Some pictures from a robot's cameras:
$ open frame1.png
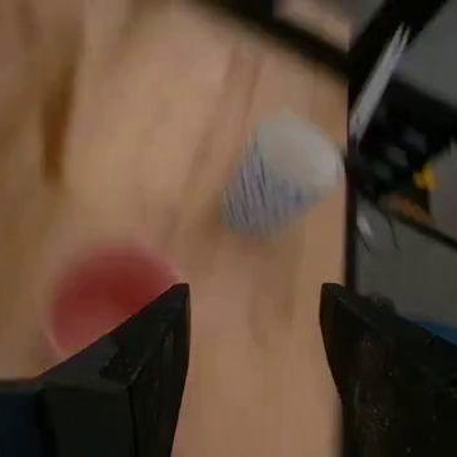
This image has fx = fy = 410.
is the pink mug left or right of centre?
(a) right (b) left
(b) left
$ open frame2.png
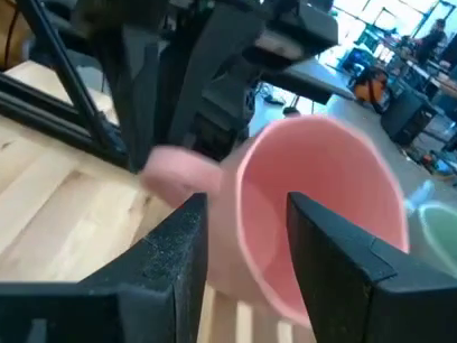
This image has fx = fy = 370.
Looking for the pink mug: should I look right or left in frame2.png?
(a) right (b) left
(a) right
